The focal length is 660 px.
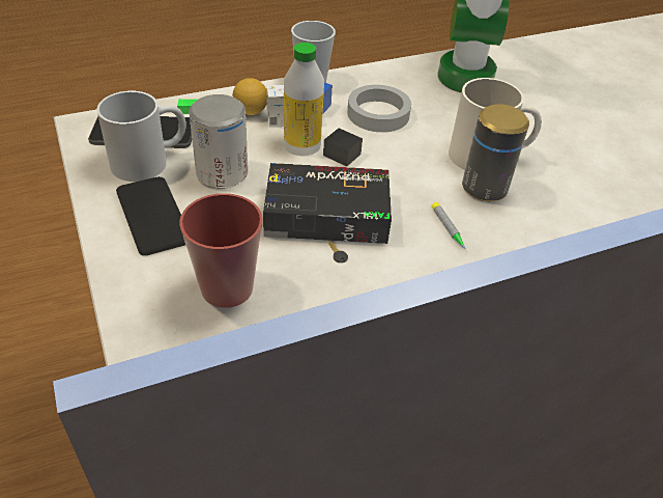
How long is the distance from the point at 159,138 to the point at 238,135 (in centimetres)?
12.0

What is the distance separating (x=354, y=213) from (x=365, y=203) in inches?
0.92

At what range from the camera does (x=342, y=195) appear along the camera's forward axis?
2.811ft

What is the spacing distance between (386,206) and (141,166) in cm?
34.4

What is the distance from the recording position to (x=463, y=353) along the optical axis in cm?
45.7

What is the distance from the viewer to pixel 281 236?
33.63 inches

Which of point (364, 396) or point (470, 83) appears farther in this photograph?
point (470, 83)

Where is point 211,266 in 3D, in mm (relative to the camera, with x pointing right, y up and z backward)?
(-129, -18, -706)

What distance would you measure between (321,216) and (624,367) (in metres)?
0.389

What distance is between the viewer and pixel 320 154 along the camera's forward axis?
98.9 cm

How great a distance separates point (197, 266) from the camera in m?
0.720

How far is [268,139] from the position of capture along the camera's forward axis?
1008 millimetres

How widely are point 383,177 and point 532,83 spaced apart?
0.446 metres

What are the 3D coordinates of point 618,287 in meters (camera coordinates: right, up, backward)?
(0.209, -0.028, -0.483)

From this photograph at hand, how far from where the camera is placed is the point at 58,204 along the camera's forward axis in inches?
78.71

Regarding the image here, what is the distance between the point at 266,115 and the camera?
1.053 m

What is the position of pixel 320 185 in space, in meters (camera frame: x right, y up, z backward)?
(-0.015, 0.084, -0.869)

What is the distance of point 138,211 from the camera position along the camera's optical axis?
86.6 centimetres

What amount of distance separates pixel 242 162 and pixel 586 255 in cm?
57.0
